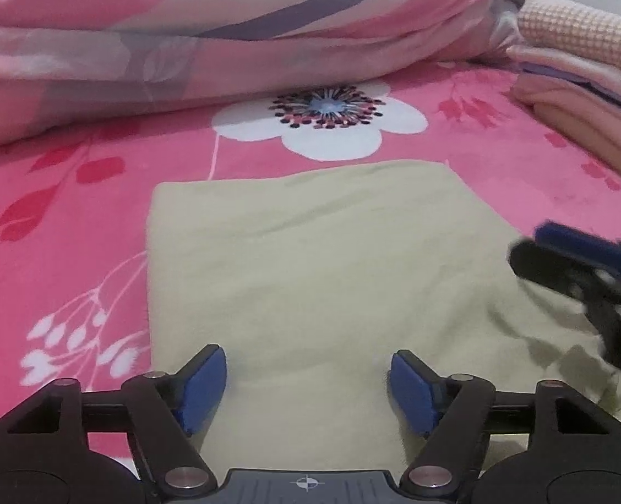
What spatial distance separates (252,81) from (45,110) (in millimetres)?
228

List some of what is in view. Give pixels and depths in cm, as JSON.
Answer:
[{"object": "beige garment", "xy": [324, 274], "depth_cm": 19.9}, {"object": "bunched pink quilt", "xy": [197, 10], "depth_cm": 32.9}, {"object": "pink flowered bed sheet", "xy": [5, 241], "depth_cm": 24.5}]

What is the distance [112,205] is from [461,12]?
612mm

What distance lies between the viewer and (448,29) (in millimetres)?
569

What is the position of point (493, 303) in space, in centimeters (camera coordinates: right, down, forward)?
(9.3, 2.6, 19.6)

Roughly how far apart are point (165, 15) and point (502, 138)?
40.1 cm

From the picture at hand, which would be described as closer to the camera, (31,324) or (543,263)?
(543,263)

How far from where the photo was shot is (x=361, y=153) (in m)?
0.381

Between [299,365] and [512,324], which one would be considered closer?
[299,365]

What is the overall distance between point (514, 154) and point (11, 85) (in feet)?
1.775

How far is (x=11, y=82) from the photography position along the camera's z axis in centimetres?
29.9

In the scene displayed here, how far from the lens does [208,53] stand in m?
0.370

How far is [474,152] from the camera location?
409 mm

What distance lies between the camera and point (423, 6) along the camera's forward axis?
479 mm

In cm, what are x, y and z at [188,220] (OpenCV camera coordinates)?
(-6.6, -1.7, 21.8)

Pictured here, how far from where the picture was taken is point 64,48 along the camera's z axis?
0.302 m

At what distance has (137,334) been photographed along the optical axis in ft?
0.651

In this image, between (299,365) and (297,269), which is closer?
(299,365)
